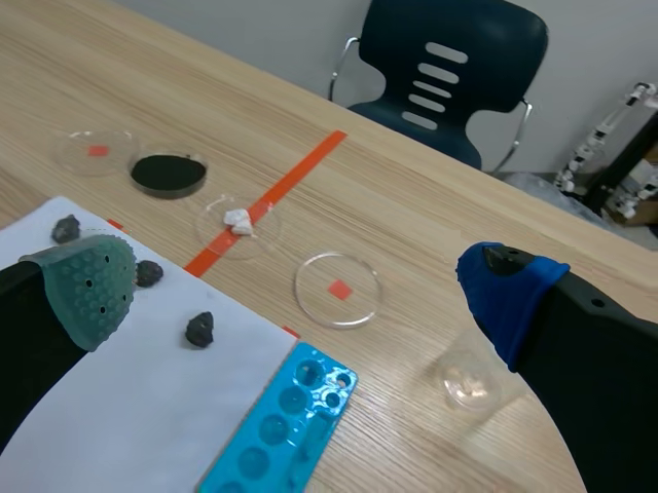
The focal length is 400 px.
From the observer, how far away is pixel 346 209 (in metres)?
0.491

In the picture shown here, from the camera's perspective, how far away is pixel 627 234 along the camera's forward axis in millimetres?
1788

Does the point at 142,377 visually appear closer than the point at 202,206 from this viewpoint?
Yes

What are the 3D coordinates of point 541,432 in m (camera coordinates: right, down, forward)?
(0.184, 0.169, 0.355)

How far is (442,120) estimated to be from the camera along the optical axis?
3.902 feet

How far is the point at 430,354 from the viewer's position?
385mm

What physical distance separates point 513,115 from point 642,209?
2.566 ft

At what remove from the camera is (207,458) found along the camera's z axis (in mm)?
293

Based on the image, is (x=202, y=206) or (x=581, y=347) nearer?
(x=581, y=347)

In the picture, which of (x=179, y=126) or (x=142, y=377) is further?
(x=179, y=126)

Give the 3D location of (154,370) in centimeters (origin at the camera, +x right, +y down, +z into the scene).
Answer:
(-14.8, 10.3, 32.7)

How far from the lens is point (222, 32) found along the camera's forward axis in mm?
1143

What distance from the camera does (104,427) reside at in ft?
0.963

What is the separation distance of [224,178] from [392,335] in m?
0.270

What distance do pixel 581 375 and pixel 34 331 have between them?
0.108m

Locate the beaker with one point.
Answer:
[469, 380]

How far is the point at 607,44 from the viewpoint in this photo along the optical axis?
1.352 meters

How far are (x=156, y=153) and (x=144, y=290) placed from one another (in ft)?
0.657
